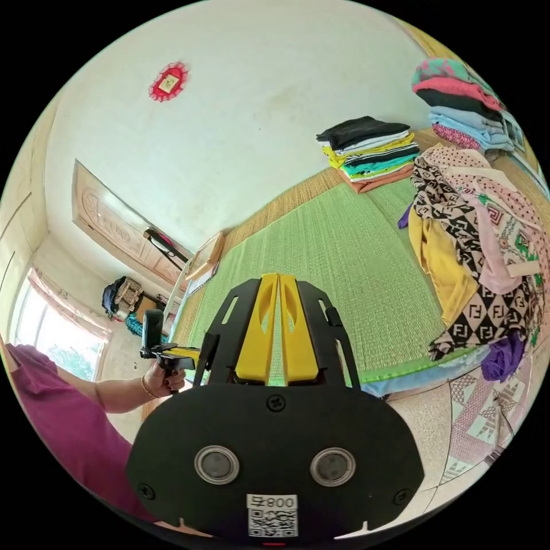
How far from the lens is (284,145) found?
29.85 inches

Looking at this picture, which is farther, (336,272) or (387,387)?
(336,272)

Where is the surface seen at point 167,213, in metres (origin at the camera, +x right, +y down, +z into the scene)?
(-0.927, -0.570, 1.143)

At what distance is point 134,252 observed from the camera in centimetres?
163.0

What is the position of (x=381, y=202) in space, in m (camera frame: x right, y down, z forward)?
(0.377, -0.271, 0.452)

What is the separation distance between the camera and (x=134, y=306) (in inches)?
74.20

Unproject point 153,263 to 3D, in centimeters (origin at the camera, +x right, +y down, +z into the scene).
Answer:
(-163.5, -21.6, 180.9)

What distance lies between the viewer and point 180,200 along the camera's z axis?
105.4 centimetres

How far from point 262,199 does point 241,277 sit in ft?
2.047

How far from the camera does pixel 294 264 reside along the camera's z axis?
57.9 centimetres

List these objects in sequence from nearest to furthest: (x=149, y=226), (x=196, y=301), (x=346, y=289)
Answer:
(x=346, y=289), (x=196, y=301), (x=149, y=226)

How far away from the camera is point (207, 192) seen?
1014mm

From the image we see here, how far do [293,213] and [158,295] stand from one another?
2539 mm

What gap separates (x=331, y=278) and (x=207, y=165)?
106.5cm

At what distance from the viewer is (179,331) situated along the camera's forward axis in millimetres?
946

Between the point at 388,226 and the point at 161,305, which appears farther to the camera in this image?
the point at 161,305

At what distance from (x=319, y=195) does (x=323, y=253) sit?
40.8 cm

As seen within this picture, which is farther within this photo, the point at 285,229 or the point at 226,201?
the point at 226,201

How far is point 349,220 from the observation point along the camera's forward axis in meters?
0.509

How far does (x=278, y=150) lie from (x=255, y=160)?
15.5 centimetres

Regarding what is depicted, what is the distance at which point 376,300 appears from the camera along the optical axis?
32.5 cm

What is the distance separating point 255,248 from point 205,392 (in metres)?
0.814

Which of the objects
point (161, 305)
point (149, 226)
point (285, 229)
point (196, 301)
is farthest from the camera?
point (161, 305)
